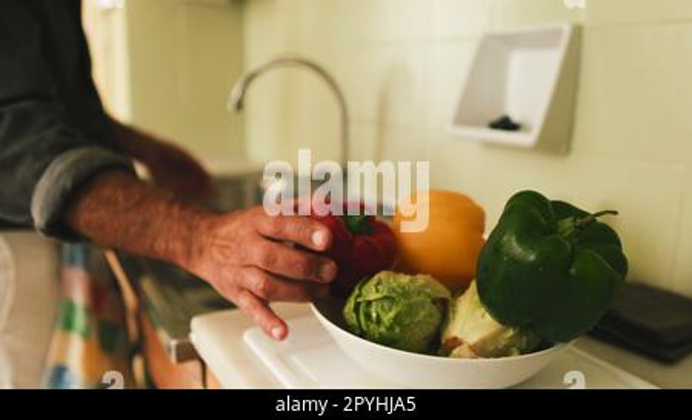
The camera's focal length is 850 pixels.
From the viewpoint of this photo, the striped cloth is 114.7cm away.
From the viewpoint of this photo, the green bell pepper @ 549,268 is 62.9cm away.
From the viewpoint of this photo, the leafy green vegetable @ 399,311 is 67.3cm away.
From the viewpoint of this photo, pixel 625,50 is 86.8cm away.
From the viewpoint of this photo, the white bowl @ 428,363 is 65.2cm away.
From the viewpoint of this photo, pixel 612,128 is 89.0cm away.
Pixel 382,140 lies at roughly 135.4cm from the camera.
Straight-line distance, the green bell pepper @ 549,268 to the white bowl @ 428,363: 11.8cm.
